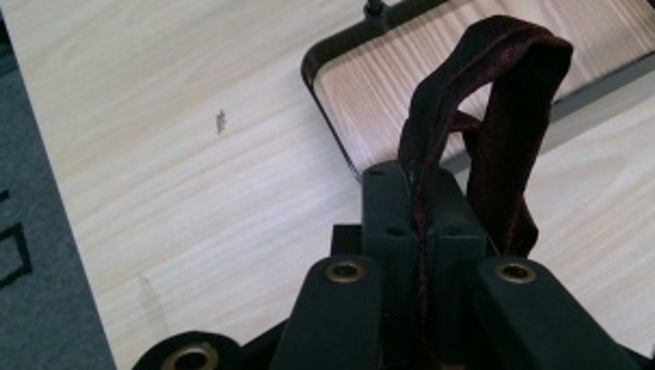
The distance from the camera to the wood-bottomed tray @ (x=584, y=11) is 10.2 in.
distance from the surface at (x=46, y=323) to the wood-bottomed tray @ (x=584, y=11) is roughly 41.1 in
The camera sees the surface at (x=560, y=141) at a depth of 9.9 in.
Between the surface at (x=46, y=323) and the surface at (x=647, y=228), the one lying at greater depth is the surface at (x=46, y=323).
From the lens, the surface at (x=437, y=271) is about 3.3 in away.
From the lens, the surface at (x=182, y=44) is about 12.7 in away.
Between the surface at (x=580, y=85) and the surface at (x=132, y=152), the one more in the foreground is the surface at (x=580, y=85).
